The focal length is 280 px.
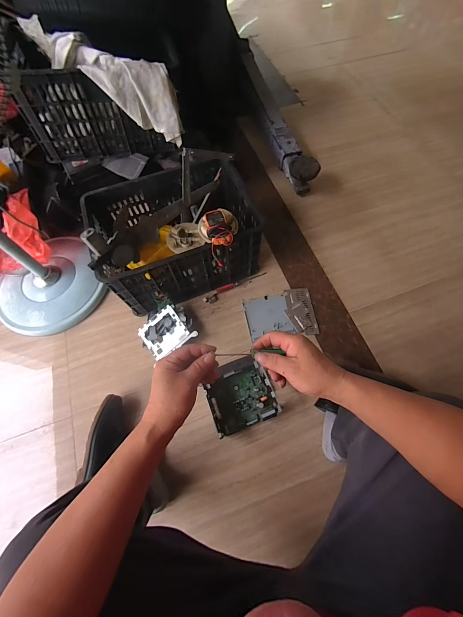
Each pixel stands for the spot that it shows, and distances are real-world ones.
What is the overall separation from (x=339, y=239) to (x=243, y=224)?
415mm

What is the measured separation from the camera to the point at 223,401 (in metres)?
0.859

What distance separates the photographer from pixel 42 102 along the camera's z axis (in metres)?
0.784

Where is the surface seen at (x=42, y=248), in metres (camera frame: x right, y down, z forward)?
(-0.671, -0.223, 0.990)

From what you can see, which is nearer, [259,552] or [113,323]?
[259,552]

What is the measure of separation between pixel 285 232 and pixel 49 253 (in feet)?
2.905

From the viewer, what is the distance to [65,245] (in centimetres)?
108.7

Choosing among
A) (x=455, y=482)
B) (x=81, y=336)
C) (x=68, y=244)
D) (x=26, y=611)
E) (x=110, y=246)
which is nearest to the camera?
(x=26, y=611)

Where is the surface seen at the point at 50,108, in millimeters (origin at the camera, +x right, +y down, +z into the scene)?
(-553, -620, 807)

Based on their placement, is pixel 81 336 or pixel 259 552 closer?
pixel 259 552

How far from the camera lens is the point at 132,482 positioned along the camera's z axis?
354mm

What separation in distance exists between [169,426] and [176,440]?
0.528 m

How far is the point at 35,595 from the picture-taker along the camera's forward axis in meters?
0.299

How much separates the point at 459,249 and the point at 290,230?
684 mm

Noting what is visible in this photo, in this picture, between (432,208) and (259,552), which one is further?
(432,208)

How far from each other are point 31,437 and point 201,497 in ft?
1.721

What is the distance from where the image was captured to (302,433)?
2.803ft

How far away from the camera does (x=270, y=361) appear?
0.407 metres

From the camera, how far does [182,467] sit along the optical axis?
2.706ft

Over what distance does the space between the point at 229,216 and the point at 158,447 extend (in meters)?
0.635

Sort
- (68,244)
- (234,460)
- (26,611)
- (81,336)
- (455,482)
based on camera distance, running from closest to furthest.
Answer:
(26,611) < (455,482) < (234,460) < (81,336) < (68,244)

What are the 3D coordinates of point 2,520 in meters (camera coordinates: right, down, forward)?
(-0.596, 0.544, 0.803)

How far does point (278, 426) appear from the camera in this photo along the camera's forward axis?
0.852 m
